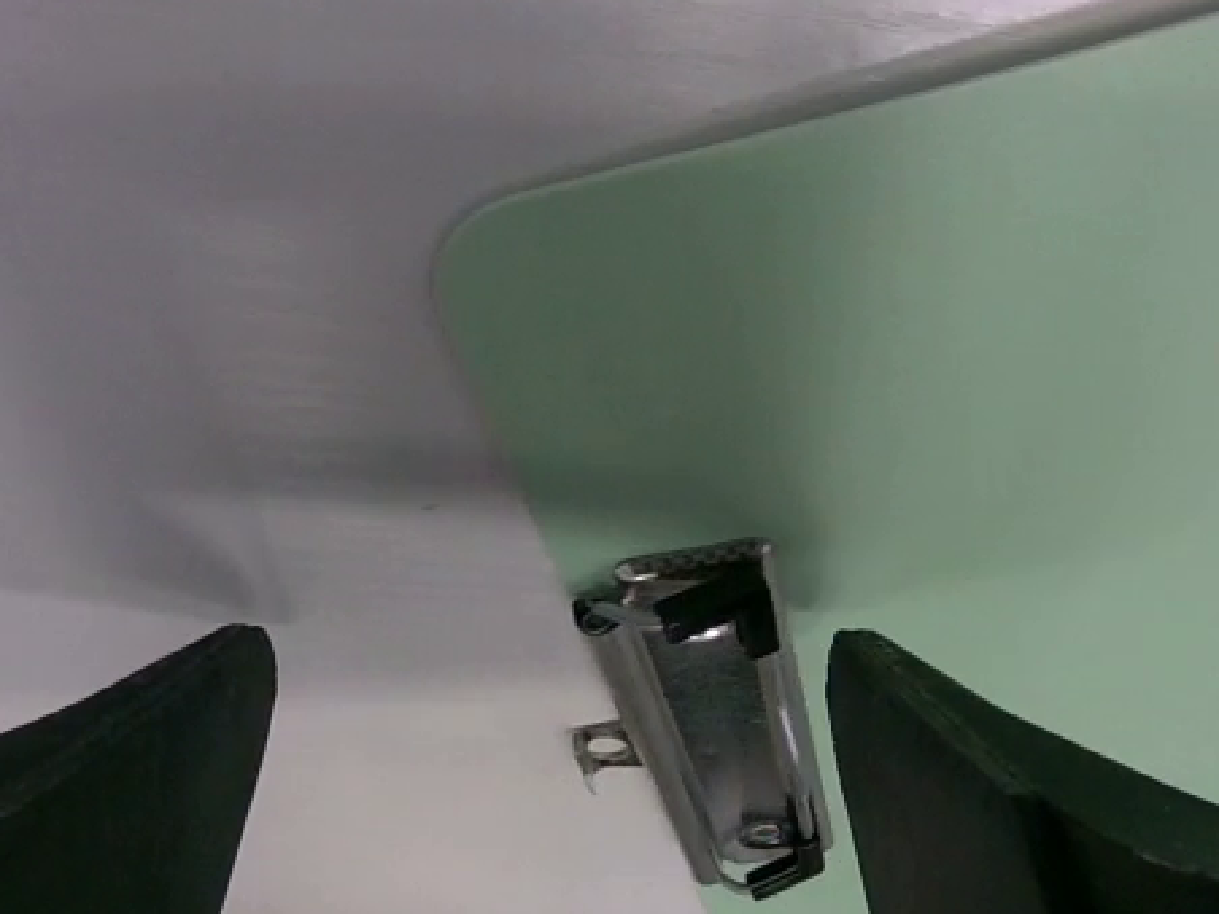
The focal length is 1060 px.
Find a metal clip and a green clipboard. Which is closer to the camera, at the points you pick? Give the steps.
Metal clip: at (686, 629), depth ≈ 15.3 cm
Green clipboard: at (1053, 351), depth ≈ 12.7 cm
Compare the depths: 12.7 < 15.3
Answer: green clipboard
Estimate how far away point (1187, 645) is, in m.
0.176
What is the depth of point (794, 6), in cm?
9.6
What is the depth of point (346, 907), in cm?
23.5
